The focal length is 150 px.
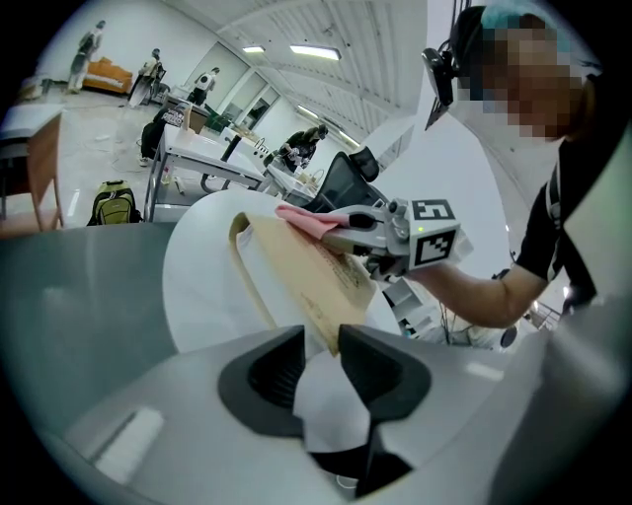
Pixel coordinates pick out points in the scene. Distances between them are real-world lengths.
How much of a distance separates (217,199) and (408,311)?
2.892m

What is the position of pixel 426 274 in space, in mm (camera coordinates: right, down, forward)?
(174, 40, 215)

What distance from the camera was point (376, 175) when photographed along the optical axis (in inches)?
49.74

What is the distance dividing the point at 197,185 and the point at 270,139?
5.836 m

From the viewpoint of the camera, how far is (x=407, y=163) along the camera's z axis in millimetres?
2423

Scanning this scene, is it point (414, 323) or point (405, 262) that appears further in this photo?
point (414, 323)

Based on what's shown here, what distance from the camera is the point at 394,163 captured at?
2.527 m

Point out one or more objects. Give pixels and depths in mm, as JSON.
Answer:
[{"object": "book", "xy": [296, 265], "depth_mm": 137}]

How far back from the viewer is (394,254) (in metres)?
0.182

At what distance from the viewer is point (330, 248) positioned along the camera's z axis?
226mm

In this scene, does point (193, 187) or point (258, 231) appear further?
point (193, 187)

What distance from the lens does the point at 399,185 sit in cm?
250.3

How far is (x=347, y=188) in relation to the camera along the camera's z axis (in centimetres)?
125.3

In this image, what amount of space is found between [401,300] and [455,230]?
3.080 meters

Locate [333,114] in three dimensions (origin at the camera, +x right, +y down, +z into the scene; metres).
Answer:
(0.395, -4.498, 3.851)

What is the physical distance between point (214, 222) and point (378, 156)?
2420 mm

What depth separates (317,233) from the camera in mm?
200

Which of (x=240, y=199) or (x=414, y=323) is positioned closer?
(x=240, y=199)
